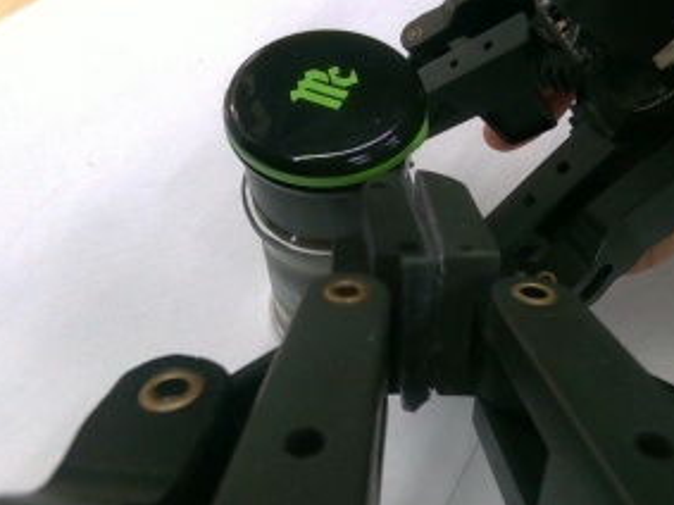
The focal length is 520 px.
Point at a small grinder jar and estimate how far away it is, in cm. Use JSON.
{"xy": [325, 96], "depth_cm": 10.4}
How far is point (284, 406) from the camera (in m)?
0.06
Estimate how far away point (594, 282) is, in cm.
11.9
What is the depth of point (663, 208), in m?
0.11
